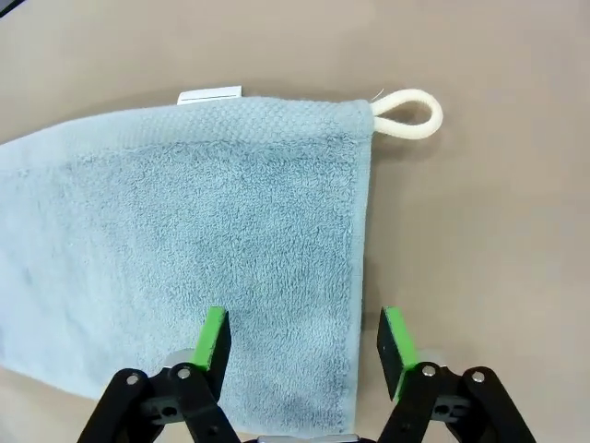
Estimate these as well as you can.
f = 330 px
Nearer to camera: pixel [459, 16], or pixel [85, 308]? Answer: pixel [459, 16]
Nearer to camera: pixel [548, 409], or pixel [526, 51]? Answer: pixel [526, 51]
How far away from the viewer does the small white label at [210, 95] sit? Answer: around 139 millimetres
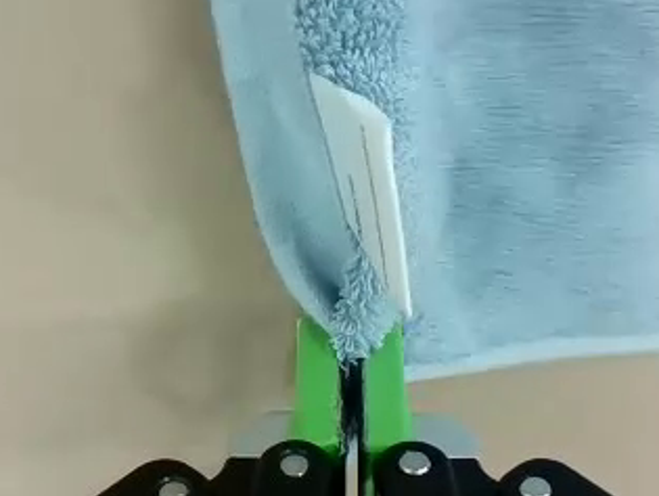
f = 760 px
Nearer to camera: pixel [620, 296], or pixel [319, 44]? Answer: pixel [319, 44]
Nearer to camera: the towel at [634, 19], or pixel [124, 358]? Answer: the towel at [634, 19]
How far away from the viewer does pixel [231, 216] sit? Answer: around 166 millimetres
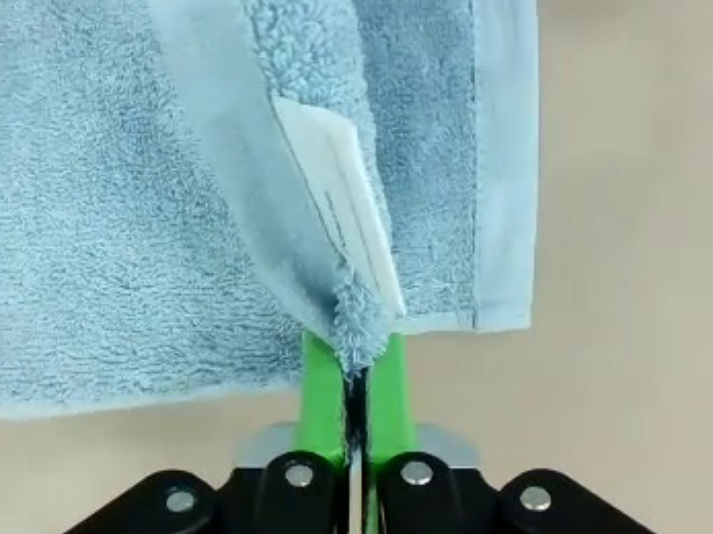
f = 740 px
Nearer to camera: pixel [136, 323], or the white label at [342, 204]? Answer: the white label at [342, 204]
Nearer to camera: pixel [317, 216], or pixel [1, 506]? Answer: pixel [317, 216]
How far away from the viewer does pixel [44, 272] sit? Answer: around 196 millimetres
